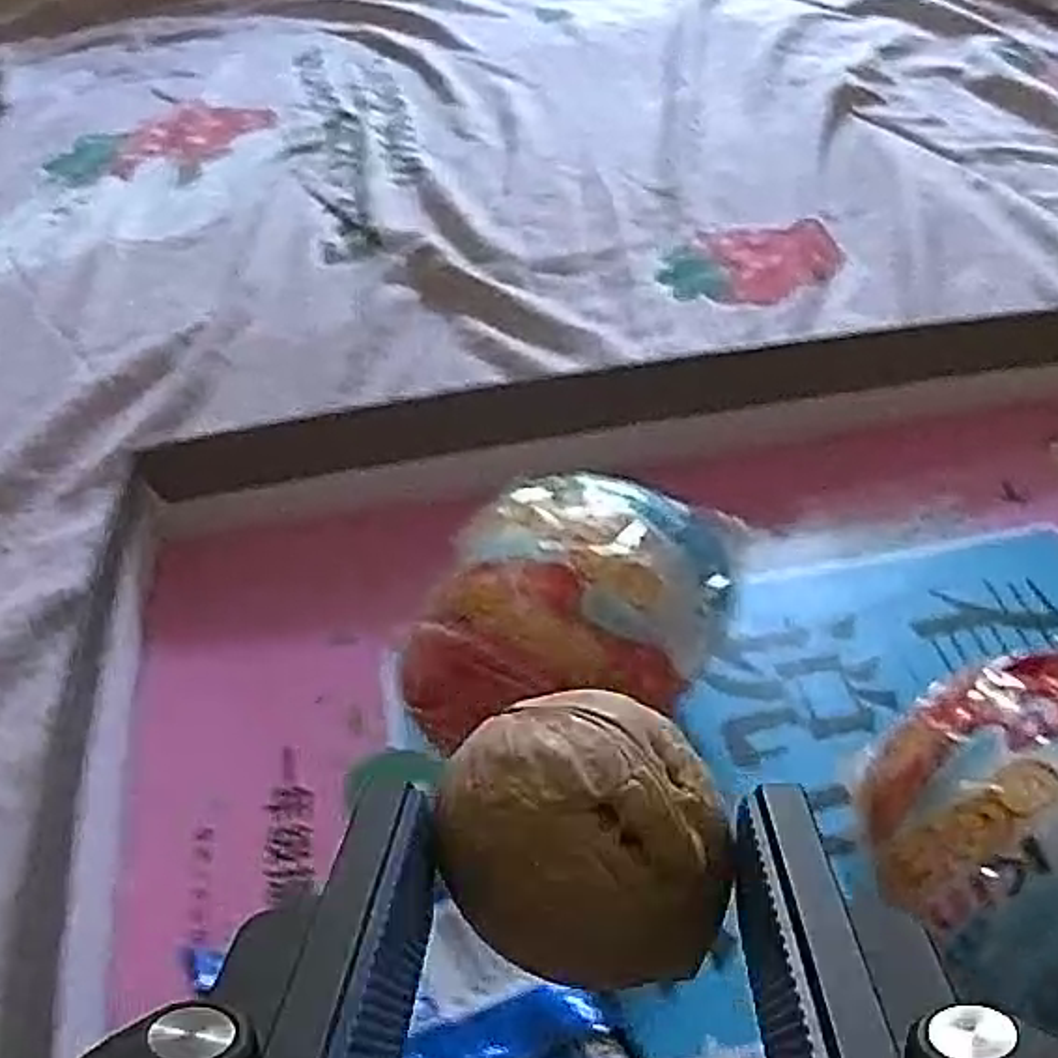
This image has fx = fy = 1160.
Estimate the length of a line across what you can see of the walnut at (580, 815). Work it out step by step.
Actual size ≈ 3.4 cm
Edge pixels: (561, 691), (610, 996)
Size in the image = √((610 − 561)² + (996 − 691)²) = 309 px
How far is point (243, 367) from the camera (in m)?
0.356
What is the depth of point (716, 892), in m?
0.118
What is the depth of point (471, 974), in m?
0.166
